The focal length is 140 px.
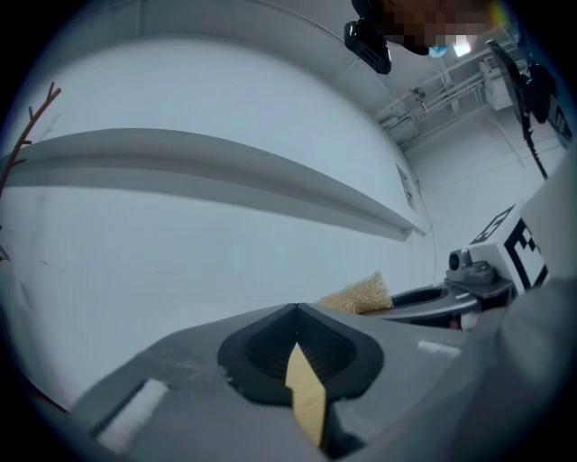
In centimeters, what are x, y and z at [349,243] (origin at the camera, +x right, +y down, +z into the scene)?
(34.0, 5.9, 74.5)

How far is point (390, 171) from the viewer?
1010mm

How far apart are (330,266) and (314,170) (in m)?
0.447

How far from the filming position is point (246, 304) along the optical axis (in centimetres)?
43.3

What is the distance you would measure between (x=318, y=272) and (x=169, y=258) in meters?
0.584

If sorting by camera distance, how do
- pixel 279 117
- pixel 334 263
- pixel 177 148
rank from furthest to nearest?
1. pixel 334 263
2. pixel 279 117
3. pixel 177 148

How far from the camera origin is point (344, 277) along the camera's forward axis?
683 mm

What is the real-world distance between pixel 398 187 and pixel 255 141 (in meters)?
1.283

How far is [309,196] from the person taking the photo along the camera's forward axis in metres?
0.654

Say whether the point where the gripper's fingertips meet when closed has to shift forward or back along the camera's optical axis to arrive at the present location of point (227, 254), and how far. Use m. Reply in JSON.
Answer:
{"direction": "forward", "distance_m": 0.325}

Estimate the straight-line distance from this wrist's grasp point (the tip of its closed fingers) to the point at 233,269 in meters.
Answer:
0.390

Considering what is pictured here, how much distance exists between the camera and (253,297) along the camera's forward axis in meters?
0.450

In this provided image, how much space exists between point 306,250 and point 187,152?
0.606 meters

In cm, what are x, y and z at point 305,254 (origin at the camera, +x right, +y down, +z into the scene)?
(6.5, 9.6, 58.6)

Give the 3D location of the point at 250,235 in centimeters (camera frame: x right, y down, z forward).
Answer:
(-14.6, 1.1, 48.3)

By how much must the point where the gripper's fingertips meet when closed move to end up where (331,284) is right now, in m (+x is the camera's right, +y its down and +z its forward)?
(0.194, 0.202, 0.520)

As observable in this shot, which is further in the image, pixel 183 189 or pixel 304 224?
pixel 304 224

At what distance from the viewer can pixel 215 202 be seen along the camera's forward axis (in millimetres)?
439

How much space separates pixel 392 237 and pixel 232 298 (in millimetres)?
1328

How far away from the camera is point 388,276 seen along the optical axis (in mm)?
938

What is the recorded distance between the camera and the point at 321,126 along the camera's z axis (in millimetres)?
603

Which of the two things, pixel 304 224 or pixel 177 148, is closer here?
pixel 177 148

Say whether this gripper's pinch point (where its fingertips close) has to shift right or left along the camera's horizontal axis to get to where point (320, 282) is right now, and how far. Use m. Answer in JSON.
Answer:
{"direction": "right", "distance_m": 0.132}

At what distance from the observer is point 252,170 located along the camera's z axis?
501 mm

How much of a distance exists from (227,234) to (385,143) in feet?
6.057

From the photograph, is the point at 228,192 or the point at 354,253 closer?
the point at 228,192

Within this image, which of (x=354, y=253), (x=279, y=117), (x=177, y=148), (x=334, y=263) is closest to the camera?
(x=177, y=148)
